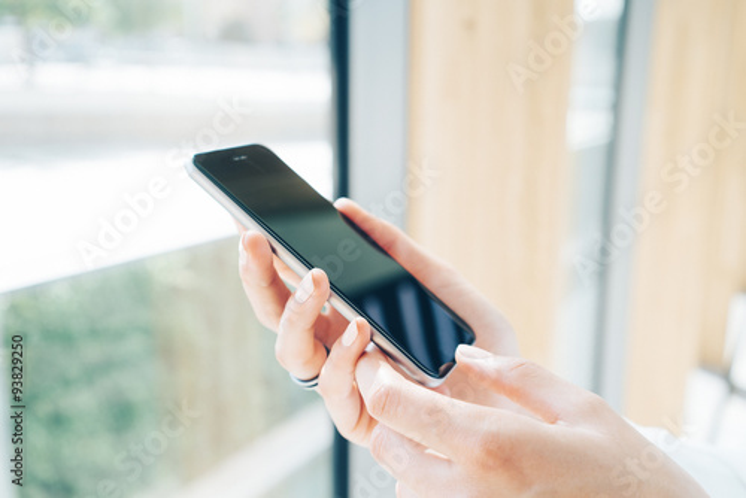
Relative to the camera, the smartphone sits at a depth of 38.8 cm.
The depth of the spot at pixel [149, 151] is 42.2 cm.
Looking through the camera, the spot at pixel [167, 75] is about 42.6 cm away.
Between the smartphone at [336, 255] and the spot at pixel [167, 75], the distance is 11.6 cm.
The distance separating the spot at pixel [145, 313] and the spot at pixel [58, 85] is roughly 11.6 cm.
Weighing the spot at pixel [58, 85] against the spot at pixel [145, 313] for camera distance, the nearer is the spot at pixel [58, 85].
